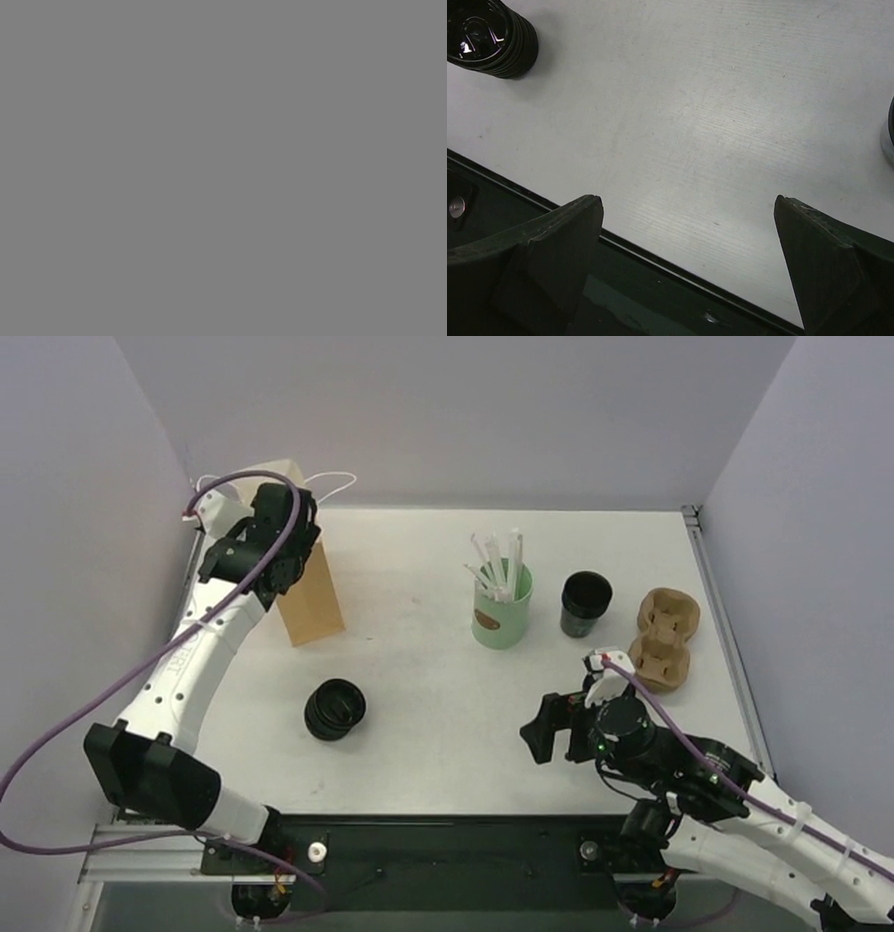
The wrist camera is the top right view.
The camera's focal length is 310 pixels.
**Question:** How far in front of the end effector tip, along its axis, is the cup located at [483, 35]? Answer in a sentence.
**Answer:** Ignoring sideways offset, the cup located at [483, 35] is ahead of the fingertips along the tool axis by 245 mm.

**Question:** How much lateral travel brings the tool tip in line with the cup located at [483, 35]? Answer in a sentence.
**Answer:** Taken left-right from the claw, the cup located at [483, 35] is located 237 mm to the left.

